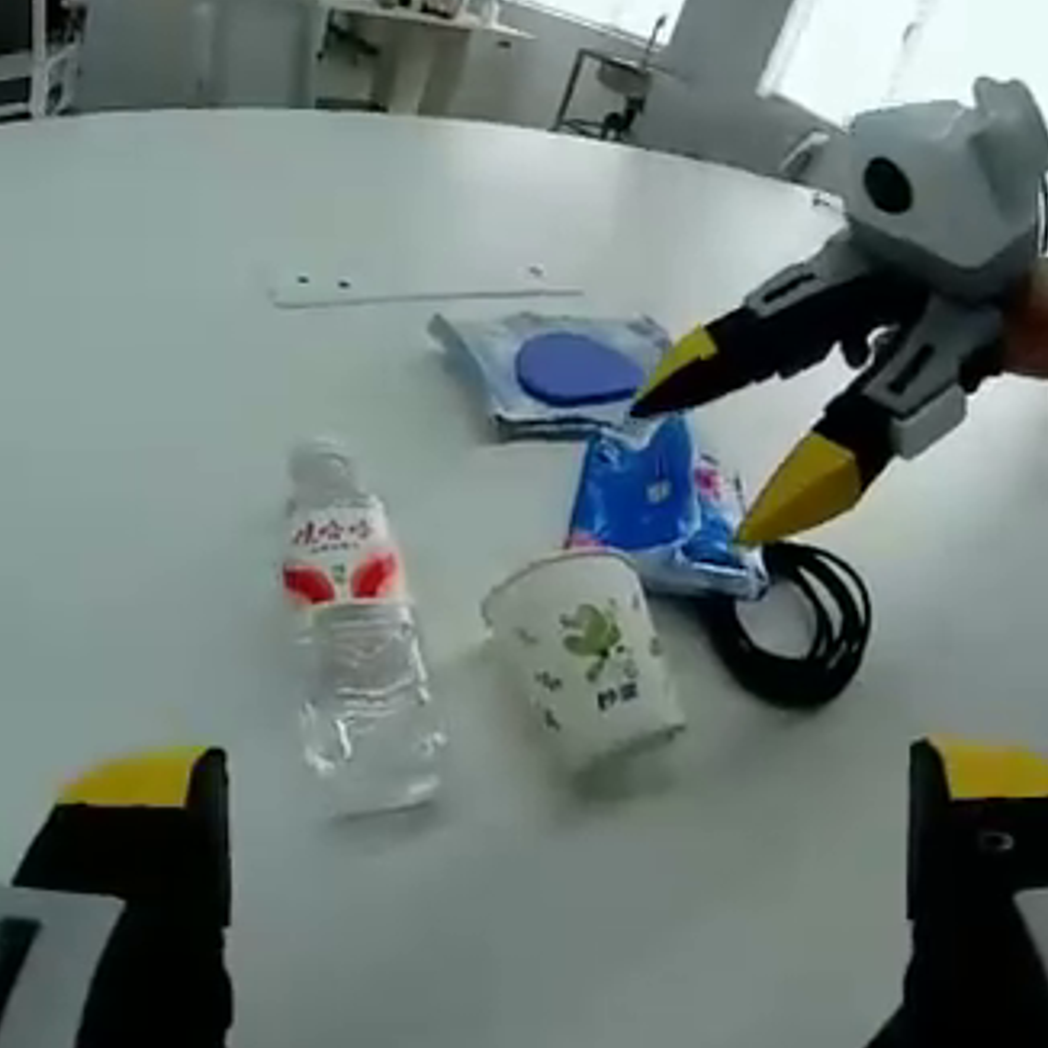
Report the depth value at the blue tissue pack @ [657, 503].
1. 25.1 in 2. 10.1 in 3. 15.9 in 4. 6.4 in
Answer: 3
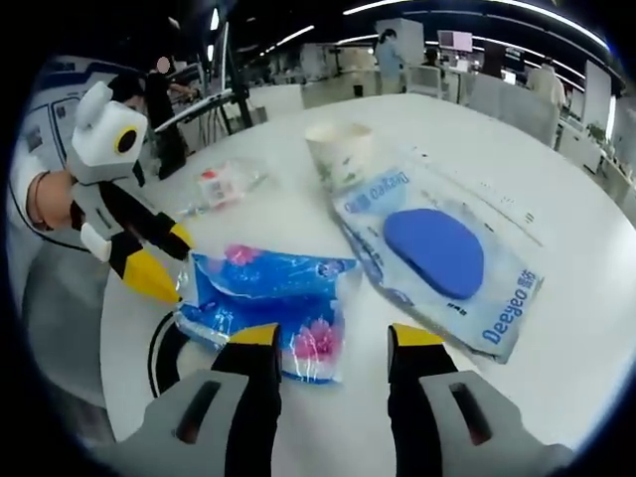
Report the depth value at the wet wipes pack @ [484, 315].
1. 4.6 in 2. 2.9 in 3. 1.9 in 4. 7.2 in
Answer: 1
